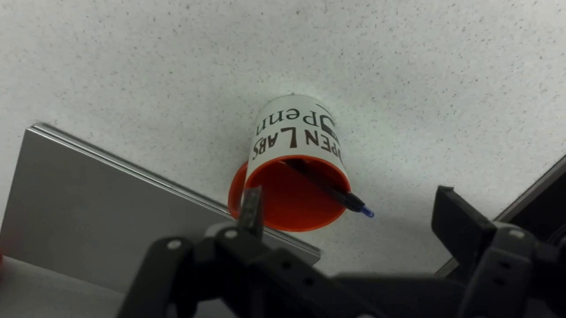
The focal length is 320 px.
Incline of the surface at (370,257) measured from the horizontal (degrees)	0
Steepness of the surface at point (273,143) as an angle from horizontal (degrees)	90
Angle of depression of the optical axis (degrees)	52
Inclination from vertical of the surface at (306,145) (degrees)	1
